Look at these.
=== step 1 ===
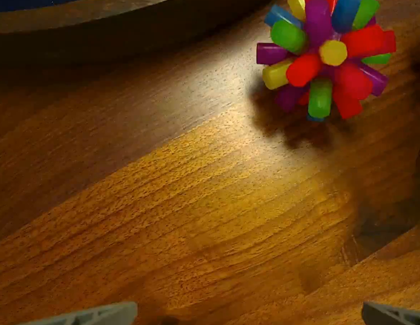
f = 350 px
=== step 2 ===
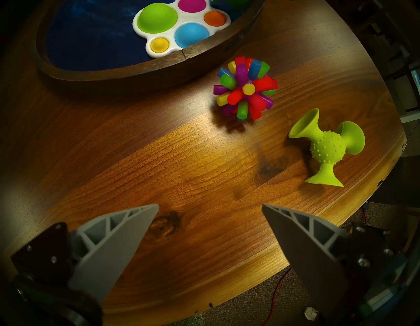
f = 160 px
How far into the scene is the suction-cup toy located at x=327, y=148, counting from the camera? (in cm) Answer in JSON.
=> {"estimate_cm": 18.9}
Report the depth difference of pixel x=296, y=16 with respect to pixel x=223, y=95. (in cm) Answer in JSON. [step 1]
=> {"estimate_cm": -3.1}
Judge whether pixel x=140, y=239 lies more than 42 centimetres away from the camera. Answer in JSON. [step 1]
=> {"estimate": false}
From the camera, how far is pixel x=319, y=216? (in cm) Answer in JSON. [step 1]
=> {"estimate_cm": 21.0}
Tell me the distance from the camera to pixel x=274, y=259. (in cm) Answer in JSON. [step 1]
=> {"estimate_cm": 20.6}
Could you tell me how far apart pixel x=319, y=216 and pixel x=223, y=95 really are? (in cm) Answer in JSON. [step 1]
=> {"estimate_cm": 9.8}
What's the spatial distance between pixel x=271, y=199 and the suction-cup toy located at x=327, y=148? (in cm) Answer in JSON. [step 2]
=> {"estimate_cm": 10.0}
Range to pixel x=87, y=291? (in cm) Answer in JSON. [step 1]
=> {"estimate_cm": 20.4}
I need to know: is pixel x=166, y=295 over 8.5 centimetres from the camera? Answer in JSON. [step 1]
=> {"estimate": true}
